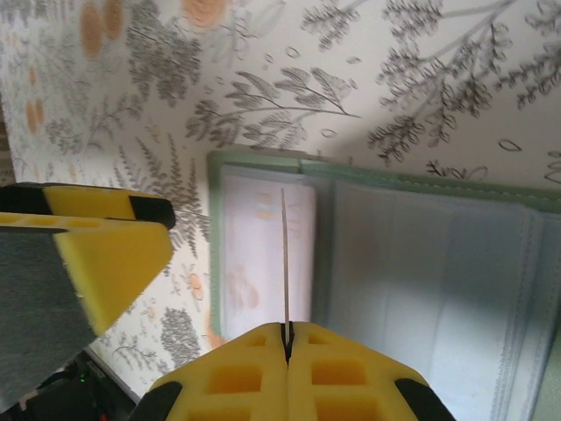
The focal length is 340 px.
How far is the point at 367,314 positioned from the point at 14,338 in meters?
0.111

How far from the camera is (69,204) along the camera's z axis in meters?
0.169

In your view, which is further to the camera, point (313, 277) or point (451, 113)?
point (313, 277)

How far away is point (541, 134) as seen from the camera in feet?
0.295

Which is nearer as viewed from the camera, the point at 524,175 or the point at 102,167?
the point at 524,175

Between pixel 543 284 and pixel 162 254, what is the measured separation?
4.76 inches

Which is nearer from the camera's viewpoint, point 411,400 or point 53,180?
point 411,400

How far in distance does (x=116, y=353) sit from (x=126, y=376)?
26 mm

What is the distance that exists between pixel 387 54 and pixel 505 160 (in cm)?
5.0

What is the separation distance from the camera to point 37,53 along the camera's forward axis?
0.356 meters

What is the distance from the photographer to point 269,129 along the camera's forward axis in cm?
15.4

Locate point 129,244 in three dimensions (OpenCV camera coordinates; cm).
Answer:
(-5.2, 1.2, 11.6)

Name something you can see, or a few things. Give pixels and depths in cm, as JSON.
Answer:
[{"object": "open wallet", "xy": [413, 253], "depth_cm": 10.7}]

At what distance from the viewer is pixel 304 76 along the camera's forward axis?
0.449 feet

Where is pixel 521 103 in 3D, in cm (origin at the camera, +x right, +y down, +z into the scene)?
(6.4, -2.9, 9.2)

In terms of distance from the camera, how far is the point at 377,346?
0.394 feet

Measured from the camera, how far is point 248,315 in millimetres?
169

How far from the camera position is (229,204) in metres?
0.165
